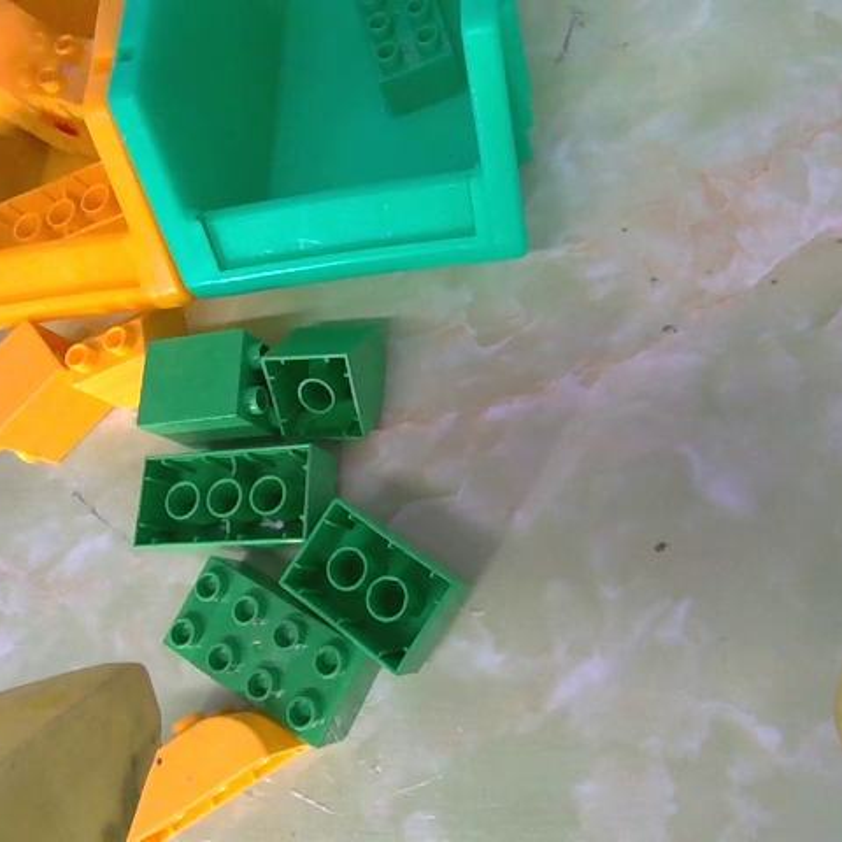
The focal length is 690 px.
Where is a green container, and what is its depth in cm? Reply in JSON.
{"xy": [314, 141], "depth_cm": 28.4}
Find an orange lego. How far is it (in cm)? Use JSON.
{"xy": [23, 404], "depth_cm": 24.4}
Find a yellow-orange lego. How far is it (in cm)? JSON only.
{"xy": [104, 363], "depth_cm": 24.4}
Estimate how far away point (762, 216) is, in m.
0.232
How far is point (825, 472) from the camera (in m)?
0.203
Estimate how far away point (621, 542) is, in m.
0.211
